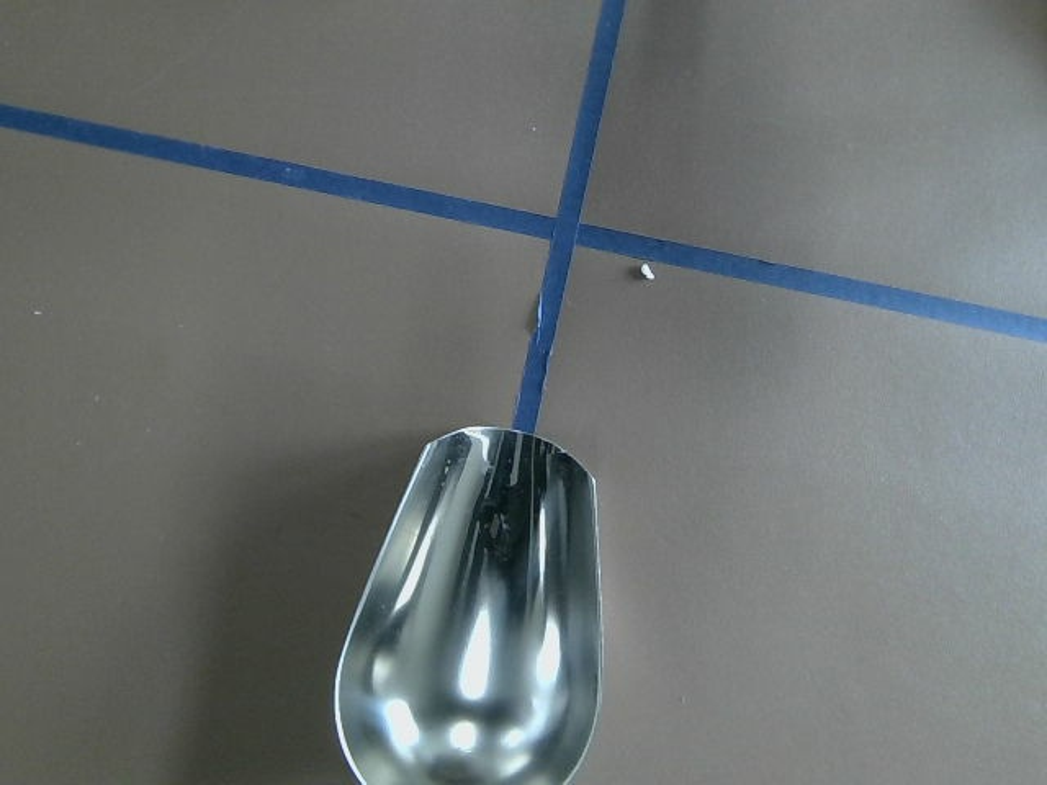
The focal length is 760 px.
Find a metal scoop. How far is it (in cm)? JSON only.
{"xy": [467, 686], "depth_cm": 29.4}
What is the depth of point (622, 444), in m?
0.325
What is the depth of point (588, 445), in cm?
32.5
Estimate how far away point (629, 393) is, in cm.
32.6
